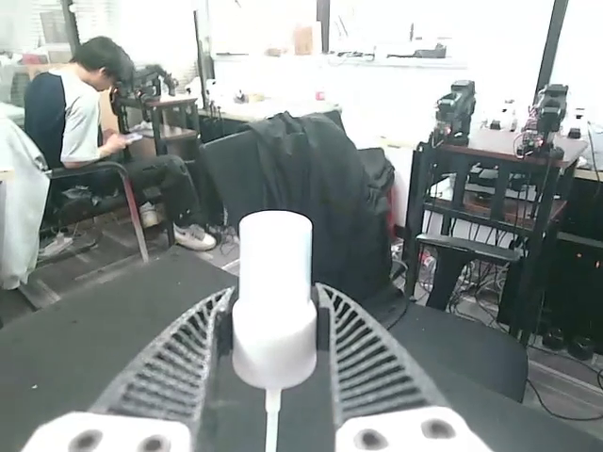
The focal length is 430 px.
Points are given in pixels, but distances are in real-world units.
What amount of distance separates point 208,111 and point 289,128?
145.7 centimetres

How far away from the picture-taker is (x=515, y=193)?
1.180m

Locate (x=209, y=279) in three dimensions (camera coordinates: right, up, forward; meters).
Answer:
(-0.131, -0.089, 0.651)

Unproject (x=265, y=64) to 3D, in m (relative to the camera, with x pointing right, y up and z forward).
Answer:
(-0.175, 0.899, 2.452)

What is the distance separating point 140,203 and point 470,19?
1.708 metres

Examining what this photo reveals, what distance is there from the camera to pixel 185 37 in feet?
8.274

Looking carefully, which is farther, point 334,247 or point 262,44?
point 262,44

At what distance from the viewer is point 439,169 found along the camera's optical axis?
122.2cm

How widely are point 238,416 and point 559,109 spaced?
3.161 feet

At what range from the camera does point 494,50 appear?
1.678 meters

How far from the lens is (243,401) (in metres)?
0.462

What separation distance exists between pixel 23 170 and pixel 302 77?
1.397m

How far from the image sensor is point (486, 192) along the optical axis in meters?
1.151

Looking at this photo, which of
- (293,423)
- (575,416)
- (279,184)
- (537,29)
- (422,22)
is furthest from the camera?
(422,22)

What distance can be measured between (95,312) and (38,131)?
56.44 inches

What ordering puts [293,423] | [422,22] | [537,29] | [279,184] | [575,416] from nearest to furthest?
[293,423] → [279,184] → [575,416] → [537,29] → [422,22]

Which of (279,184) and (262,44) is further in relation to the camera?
(262,44)

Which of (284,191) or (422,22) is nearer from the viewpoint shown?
(284,191)

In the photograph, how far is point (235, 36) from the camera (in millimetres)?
2583

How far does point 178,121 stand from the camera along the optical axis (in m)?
2.250

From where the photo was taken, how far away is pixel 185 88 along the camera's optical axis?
89.57 inches

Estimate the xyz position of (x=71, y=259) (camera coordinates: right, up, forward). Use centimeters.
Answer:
(-115.0, -19.6, 219.6)

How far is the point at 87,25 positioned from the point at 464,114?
2.045 meters
